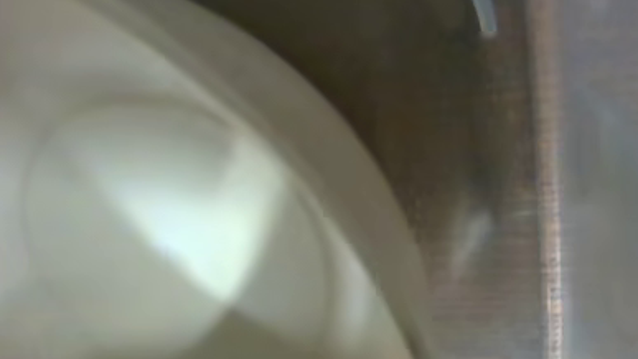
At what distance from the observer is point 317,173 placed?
124mm

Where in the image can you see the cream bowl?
(96, 257)

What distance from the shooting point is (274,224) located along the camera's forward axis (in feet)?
0.426

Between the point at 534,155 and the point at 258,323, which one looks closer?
the point at 534,155

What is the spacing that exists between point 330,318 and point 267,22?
7.3cm

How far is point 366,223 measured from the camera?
0.128m

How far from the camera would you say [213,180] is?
13.0 centimetres

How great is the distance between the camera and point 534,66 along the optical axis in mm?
113

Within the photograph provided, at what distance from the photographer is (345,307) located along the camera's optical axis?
133 millimetres

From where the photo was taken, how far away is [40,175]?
14.0 centimetres

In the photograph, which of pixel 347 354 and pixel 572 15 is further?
pixel 347 354

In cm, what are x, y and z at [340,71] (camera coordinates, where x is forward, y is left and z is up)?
(12.6, -0.5, 2.5)

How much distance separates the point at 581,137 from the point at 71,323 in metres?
0.139

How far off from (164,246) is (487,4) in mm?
95

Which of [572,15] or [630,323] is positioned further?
[630,323]

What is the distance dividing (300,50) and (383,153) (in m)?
0.031

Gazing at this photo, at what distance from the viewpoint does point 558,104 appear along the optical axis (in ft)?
0.374

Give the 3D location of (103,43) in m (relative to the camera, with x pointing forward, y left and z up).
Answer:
(0.126, 0.047, 0.030)
